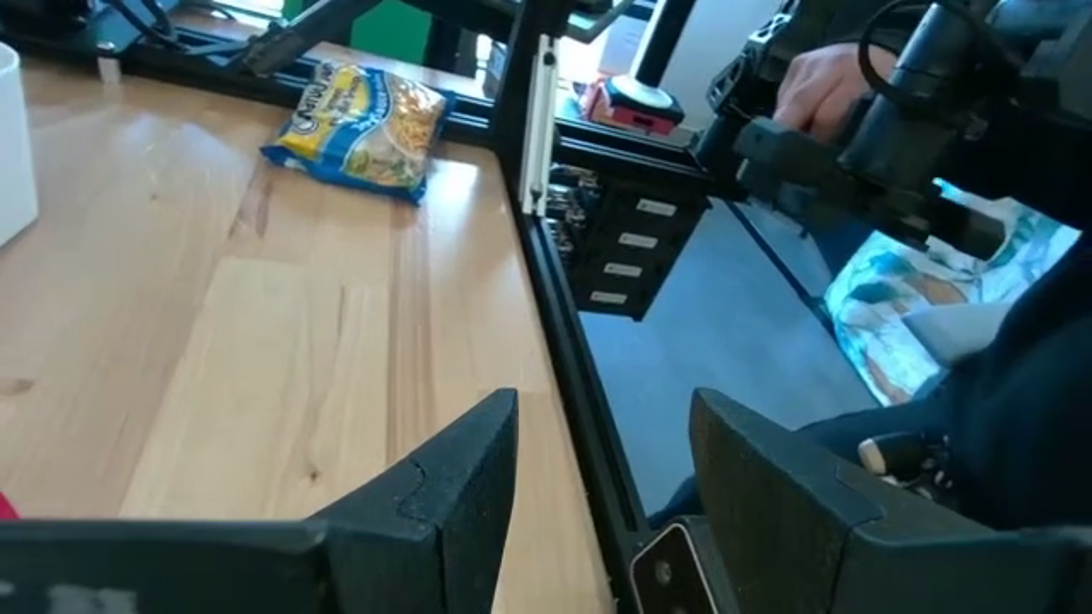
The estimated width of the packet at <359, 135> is 10.0 cm.
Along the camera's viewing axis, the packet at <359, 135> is 40.1 cm out.
